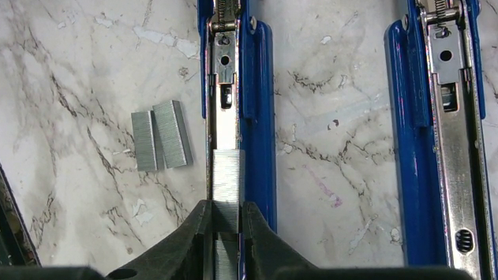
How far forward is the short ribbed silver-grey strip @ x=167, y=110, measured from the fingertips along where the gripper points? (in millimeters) Around 57 millimetres to go.
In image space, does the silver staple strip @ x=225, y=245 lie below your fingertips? Yes.
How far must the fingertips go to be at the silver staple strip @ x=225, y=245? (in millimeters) 18 millimetres in a straight line.
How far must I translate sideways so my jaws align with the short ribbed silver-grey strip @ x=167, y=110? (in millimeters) That's 34 millimetres to the left.
